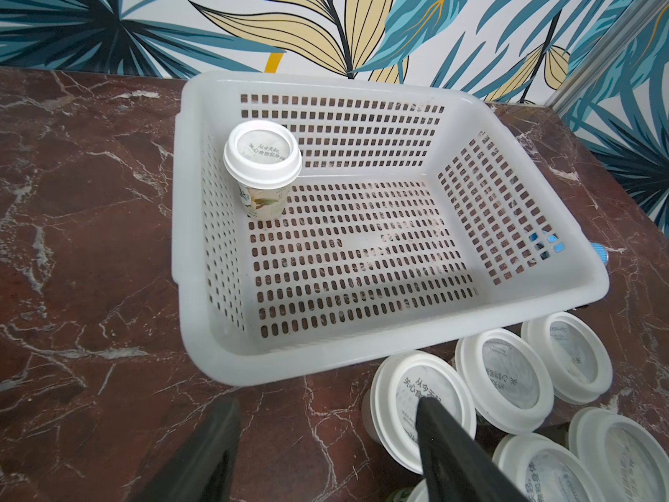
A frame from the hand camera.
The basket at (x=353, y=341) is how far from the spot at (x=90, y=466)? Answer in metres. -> 0.202 m
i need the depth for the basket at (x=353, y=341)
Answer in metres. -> 0.170 m
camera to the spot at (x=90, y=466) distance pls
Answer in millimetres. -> 191 mm
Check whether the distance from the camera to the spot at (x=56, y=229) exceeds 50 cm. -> no
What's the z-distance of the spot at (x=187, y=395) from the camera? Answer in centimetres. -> 22.5 cm
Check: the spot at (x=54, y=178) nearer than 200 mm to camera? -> no
